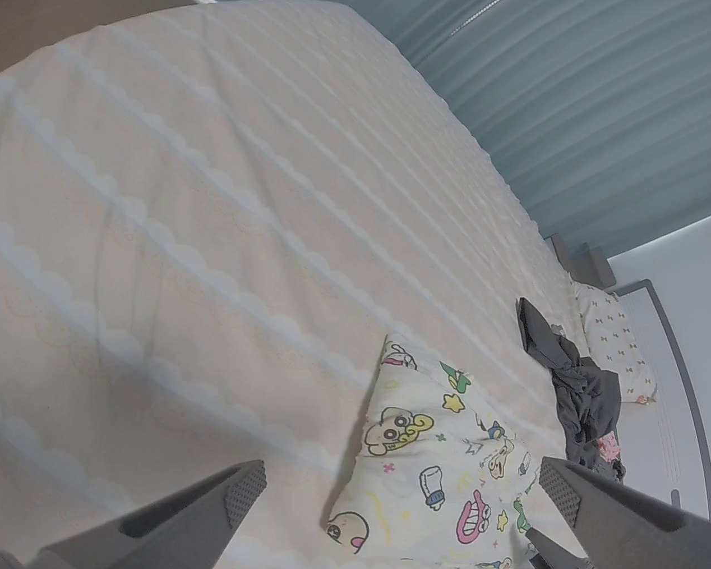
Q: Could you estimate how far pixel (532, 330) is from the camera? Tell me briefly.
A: Estimated at 0.528 m.
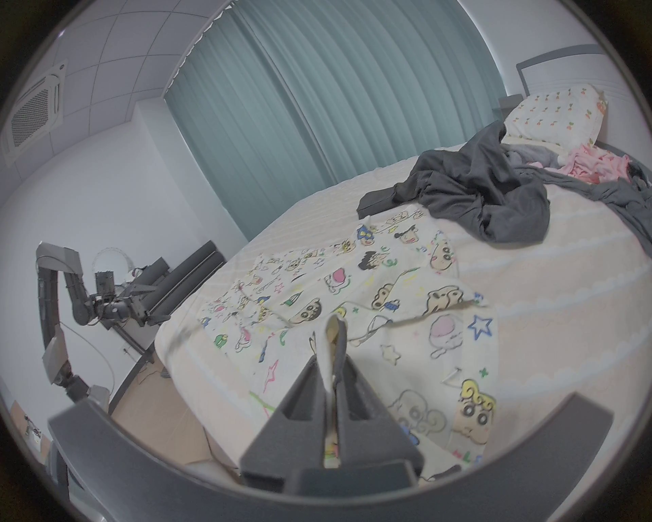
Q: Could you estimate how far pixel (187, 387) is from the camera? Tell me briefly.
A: Estimated at 0.229 m.
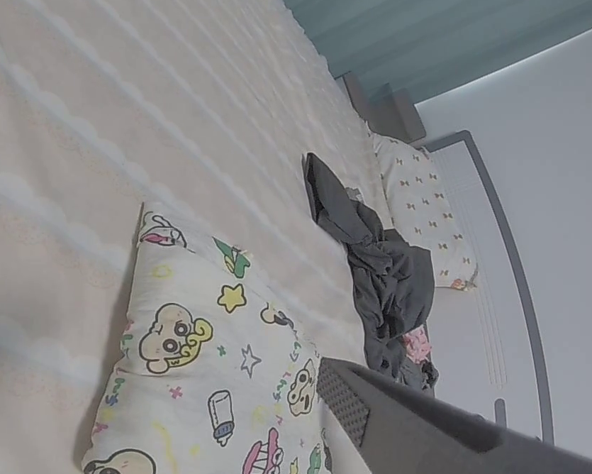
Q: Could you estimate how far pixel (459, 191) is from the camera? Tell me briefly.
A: Estimated at 1.774 m.
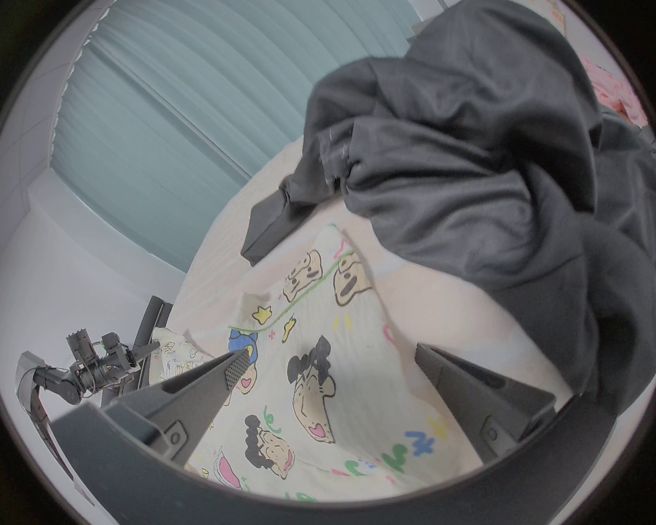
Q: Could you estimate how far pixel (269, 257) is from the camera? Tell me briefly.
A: Estimated at 0.233 m.
